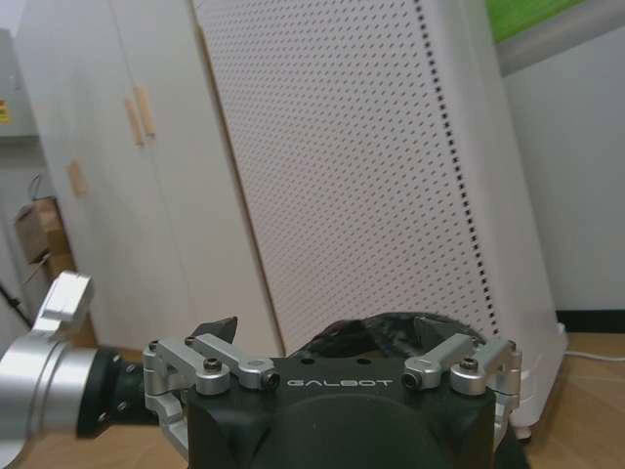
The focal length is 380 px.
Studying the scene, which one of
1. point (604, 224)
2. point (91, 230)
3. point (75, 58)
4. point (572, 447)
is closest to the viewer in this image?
point (572, 447)

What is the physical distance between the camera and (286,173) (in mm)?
822

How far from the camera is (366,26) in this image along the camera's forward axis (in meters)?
0.630

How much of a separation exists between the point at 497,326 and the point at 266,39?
693mm

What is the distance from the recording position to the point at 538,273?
28.46 inches

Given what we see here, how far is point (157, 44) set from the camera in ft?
3.581

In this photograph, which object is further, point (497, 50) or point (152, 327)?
point (152, 327)

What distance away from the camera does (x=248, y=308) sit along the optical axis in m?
1.085

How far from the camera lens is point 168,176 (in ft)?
3.972

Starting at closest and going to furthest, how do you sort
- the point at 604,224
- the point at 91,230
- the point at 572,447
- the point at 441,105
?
the point at 441,105
the point at 572,447
the point at 604,224
the point at 91,230

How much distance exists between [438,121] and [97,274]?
1798 mm

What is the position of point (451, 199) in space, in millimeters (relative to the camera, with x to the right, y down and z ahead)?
(226, -61, 600)

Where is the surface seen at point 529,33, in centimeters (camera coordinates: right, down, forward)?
(53.5, -49.4, 91.3)

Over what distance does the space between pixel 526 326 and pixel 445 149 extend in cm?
30.7

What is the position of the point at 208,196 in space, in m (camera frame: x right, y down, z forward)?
(-0.281, -0.118, 1.085)

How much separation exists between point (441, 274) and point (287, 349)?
47.5cm

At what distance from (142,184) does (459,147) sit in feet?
3.661

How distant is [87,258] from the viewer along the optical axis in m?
1.897

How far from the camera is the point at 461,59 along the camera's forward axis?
1.834 ft

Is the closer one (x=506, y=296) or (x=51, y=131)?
(x=506, y=296)

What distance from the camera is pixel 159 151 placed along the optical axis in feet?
3.973

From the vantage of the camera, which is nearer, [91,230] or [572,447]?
[572,447]

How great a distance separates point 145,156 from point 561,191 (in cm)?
122.6
